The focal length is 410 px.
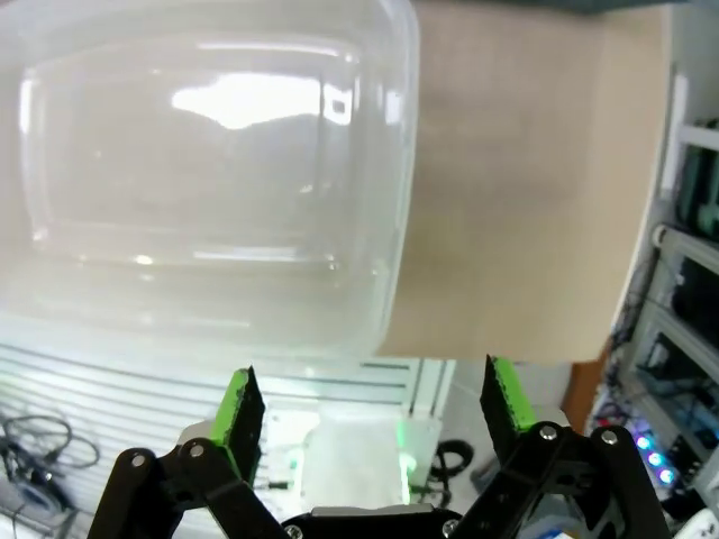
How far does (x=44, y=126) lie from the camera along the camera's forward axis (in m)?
0.242

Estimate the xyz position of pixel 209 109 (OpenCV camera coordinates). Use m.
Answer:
(-0.103, -0.114, 0.250)

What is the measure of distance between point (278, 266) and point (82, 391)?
47.8 centimetres

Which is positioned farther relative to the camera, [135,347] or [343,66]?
[135,347]

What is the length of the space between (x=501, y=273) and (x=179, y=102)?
0.876 ft

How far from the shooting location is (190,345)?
31.7 centimetres

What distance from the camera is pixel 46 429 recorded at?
554 mm

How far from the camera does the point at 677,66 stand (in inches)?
38.82

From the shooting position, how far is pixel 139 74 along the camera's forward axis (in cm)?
23.6

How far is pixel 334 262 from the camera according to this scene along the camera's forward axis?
29.3 cm

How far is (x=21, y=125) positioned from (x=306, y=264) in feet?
0.911

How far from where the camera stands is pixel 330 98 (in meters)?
0.250

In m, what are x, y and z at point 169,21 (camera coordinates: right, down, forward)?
(-0.133, -0.178, 0.223)

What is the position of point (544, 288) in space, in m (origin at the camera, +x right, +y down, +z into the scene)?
(0.148, 0.009, 0.305)

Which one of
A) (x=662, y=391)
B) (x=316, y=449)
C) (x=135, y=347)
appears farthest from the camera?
(x=662, y=391)

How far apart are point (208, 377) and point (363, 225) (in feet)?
1.147

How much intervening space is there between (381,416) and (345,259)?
12.39 inches

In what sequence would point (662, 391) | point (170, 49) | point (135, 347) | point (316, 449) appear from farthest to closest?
1. point (662, 391)
2. point (316, 449)
3. point (135, 347)
4. point (170, 49)

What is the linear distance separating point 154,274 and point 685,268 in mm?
1504

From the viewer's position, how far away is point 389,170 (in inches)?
10.60

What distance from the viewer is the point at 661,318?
1.135 meters

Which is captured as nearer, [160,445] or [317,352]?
[317,352]

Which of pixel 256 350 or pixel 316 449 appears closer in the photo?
pixel 256 350
